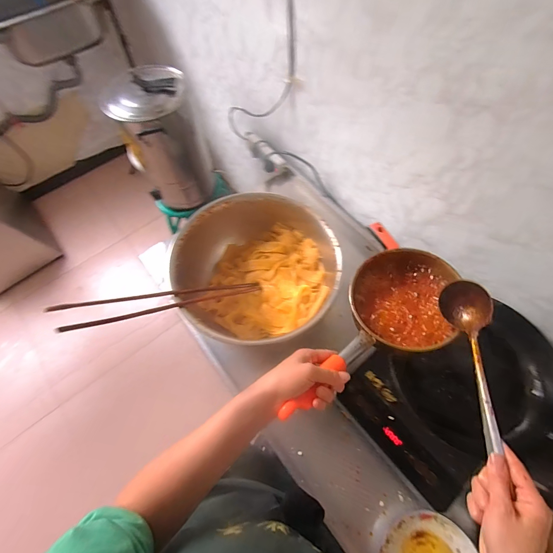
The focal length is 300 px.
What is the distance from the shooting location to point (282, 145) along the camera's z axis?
3.211ft

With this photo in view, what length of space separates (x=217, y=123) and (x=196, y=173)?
348 mm

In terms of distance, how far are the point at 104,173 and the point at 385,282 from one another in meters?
1.974

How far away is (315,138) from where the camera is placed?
87.3 centimetres

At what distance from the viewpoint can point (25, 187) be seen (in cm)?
172.7

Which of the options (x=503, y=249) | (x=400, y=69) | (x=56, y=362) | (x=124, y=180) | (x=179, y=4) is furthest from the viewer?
(x=124, y=180)

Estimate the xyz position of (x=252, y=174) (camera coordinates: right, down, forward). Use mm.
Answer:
(-114, -488, 1448)

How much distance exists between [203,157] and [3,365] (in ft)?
4.409

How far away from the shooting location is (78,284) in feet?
5.211

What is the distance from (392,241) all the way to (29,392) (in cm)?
164.1

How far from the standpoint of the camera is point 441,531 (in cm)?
59.6

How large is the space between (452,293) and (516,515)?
0.848 ft

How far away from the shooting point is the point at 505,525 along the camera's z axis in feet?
1.019

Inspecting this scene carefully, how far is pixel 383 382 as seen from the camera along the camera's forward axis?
2.189ft

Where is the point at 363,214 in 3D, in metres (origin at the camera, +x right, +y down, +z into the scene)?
(0.253, -0.181, 0.888)

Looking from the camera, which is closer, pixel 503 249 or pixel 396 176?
pixel 503 249

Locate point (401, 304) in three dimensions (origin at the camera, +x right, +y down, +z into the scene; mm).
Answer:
(211, 48, 516)

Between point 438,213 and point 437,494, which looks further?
point 438,213

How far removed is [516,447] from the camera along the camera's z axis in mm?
592

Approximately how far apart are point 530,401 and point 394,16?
2.409 feet

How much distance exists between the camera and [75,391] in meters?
1.396

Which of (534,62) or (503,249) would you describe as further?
(503,249)

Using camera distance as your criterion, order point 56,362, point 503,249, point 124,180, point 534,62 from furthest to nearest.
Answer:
point 124,180 → point 56,362 → point 503,249 → point 534,62
